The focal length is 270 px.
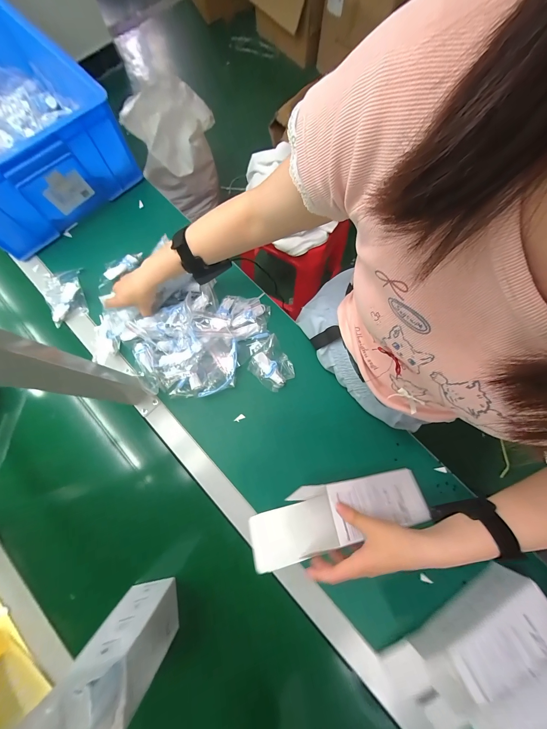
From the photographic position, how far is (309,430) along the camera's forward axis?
0.507 metres

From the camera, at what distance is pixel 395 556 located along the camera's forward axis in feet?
1.009

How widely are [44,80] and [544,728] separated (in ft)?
4.599

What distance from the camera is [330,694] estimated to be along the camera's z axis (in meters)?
0.546

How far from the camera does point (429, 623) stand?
1.335 feet

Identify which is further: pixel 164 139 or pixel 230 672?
pixel 164 139

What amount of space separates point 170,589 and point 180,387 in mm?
320

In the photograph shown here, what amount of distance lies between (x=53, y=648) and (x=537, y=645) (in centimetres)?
71.7

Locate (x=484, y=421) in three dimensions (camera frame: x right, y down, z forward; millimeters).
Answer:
(174, 47, 220)

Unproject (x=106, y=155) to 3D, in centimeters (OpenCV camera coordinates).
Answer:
(-33.4, -41.8, 53.4)

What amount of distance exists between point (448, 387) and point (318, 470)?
1.072 ft

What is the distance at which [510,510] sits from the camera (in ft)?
1.011

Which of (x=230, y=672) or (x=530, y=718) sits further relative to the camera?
(x=230, y=672)

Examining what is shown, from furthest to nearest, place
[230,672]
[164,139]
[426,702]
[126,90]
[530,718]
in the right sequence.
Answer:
[126,90] > [164,139] > [230,672] > [426,702] > [530,718]

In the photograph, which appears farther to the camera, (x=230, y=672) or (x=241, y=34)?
(x=241, y=34)

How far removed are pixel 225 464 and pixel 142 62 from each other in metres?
2.520

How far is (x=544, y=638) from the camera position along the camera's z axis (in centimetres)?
35.9

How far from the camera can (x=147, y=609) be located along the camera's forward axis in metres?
0.367

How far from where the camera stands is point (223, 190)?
1.477 meters

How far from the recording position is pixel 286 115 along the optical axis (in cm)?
135.8

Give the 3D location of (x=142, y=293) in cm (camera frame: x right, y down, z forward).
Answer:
(-21.8, -11.7, 44.3)

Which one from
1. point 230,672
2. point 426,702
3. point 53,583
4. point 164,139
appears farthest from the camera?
point 164,139

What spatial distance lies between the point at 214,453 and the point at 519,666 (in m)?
0.512
